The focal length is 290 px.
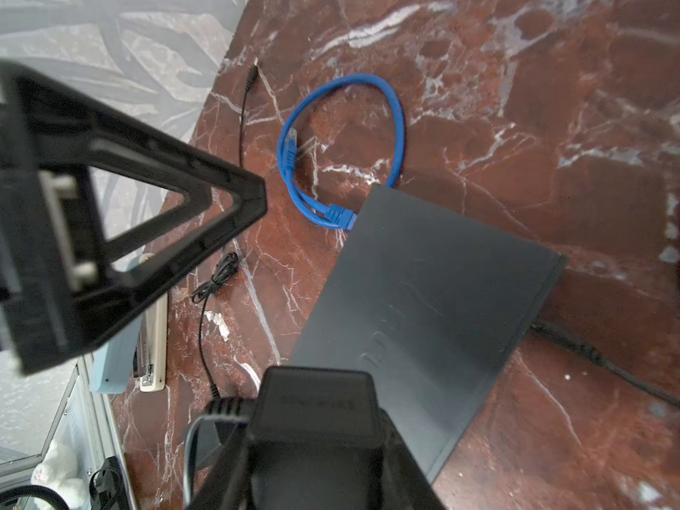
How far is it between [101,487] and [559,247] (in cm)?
52.4

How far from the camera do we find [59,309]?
63mm

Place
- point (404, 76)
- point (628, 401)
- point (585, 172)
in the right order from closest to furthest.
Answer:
point (628, 401) < point (585, 172) < point (404, 76)

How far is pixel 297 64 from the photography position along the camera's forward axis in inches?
11.16

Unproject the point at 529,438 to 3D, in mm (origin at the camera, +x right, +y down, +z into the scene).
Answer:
(89, 82, 147)

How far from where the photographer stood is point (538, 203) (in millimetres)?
162

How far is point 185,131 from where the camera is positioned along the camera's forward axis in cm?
42.5

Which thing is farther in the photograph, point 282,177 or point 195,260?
point 282,177

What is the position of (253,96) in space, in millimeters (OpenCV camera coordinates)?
(-97, -165, 313)

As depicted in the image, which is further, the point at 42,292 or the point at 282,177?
the point at 282,177

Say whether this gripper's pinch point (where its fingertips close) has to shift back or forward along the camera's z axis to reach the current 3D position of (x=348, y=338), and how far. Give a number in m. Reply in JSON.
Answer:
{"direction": "forward", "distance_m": 0.086}

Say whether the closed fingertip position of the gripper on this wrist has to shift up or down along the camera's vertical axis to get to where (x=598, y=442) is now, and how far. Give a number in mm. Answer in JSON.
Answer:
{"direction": "down", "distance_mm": 24}

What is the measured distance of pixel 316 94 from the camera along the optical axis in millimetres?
252

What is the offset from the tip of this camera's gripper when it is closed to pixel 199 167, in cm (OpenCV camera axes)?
(-3.9, -8.0, 0.4)

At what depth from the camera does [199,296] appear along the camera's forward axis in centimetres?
28.1

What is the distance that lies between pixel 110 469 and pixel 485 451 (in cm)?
42.8

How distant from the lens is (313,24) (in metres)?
0.28

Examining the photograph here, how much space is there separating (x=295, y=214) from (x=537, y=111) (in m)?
0.17

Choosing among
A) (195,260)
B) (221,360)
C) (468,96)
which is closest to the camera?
(195,260)

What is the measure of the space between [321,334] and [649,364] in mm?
150

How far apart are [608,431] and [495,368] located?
4.9 centimetres

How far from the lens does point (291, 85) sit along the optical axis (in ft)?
0.93

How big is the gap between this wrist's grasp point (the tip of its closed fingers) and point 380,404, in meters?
0.08

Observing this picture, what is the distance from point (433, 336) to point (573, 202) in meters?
0.09

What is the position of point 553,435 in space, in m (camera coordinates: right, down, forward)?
(0.097, 0.077, 0.142)

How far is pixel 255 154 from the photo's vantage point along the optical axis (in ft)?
0.97
